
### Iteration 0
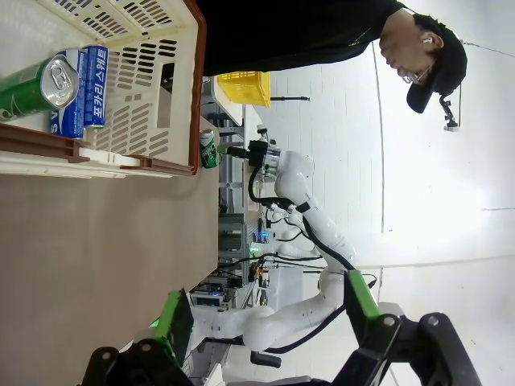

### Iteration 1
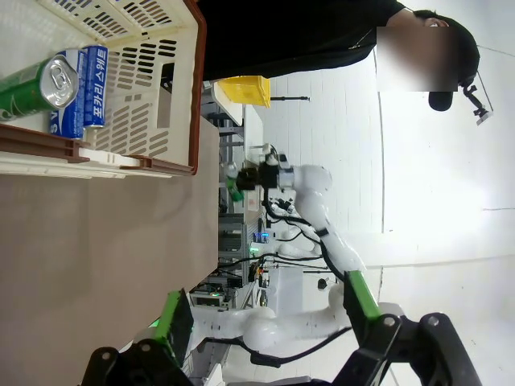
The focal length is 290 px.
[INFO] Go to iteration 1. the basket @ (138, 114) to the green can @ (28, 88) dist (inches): 8.6

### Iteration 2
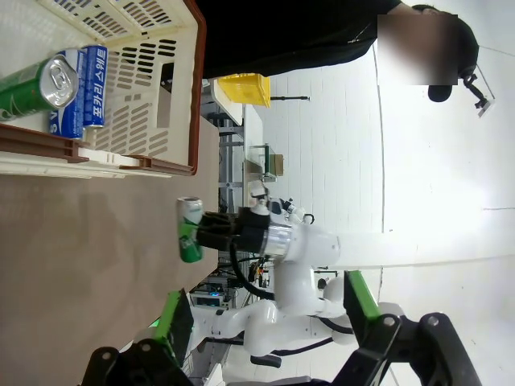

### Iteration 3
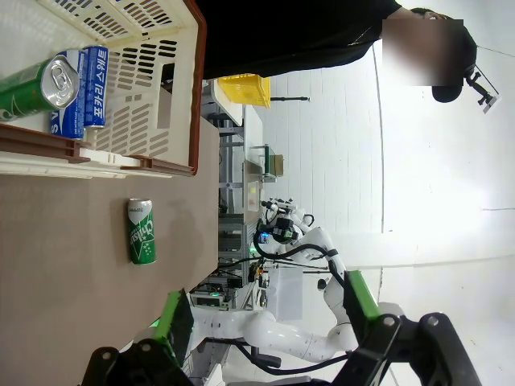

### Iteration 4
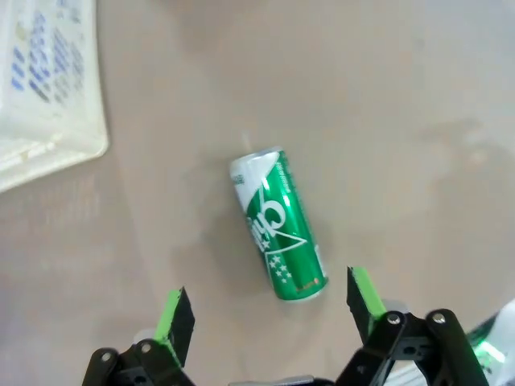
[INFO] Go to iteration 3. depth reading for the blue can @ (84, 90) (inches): 14.0
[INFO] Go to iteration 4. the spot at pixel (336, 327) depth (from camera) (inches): 11.8
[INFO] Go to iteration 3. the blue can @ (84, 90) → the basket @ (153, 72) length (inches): 4.4
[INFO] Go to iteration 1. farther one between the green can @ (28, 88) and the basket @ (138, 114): basket
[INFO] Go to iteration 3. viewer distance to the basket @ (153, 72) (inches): 15.9
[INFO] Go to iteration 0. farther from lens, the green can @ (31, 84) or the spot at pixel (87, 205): spot at pixel (87, 205)
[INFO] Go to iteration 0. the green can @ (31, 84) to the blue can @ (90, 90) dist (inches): 7.0
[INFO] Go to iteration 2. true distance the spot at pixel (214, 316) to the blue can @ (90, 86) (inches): 36.6
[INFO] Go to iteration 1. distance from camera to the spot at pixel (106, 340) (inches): 18.1
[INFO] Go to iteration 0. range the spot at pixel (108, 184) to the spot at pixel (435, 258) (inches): 191.6
